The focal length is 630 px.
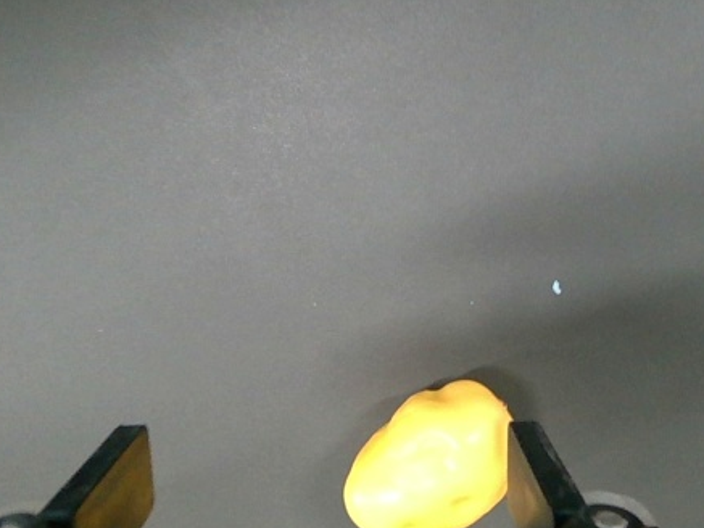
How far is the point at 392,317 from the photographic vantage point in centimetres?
33.7

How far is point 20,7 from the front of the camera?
1.112 ft

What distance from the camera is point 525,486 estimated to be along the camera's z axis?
0.134 meters

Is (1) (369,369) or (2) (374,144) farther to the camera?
(1) (369,369)

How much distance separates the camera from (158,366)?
36.3 cm

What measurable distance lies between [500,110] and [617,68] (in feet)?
0.196

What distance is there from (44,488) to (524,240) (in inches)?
12.55

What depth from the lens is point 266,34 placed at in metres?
0.320

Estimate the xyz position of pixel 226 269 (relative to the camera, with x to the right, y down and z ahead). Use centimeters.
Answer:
(-6.9, 0.3, 34.7)

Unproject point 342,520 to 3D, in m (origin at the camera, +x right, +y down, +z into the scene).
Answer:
(-0.005, 0.145, 0.361)

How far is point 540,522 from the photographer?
123mm

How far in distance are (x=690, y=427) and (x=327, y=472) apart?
19.5cm

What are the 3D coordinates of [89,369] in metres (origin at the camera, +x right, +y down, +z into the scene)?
(-0.152, 0.061, 0.370)

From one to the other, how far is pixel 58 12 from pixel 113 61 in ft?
0.135

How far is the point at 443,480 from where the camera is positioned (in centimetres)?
28.6

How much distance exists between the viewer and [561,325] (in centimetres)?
32.3

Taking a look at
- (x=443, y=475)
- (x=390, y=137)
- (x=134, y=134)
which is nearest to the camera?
(x=443, y=475)

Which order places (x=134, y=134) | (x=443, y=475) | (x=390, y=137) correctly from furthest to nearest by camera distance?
(x=134, y=134) > (x=390, y=137) > (x=443, y=475)

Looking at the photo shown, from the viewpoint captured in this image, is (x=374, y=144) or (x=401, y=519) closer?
(x=401, y=519)

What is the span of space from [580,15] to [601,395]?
0.636 ft

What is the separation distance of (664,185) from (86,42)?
12.32 inches

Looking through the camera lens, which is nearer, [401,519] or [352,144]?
[401,519]

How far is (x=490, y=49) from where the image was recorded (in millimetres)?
304
